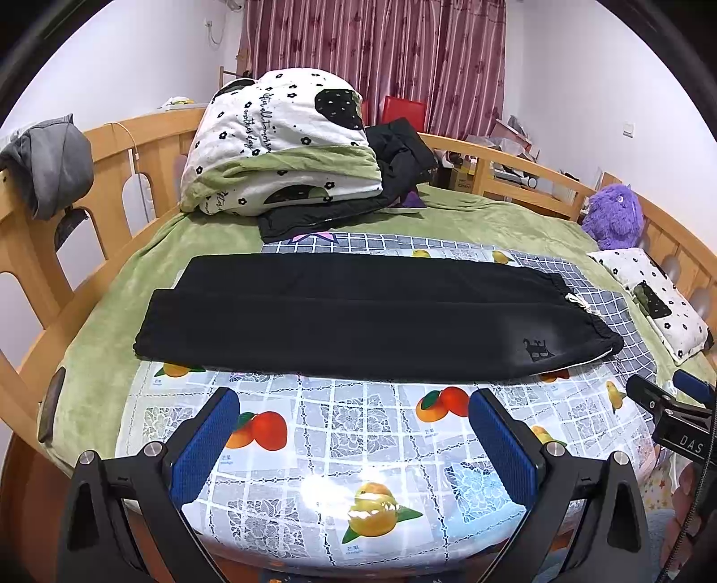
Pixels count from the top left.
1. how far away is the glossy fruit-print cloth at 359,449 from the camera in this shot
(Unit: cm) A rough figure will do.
29 cm
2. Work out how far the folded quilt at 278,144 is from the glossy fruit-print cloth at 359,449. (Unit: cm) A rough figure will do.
71 cm
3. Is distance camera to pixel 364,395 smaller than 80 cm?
yes
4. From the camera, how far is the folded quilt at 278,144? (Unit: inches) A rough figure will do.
24 in
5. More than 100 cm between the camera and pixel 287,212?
no
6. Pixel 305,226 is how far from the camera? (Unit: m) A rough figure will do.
0.69 m
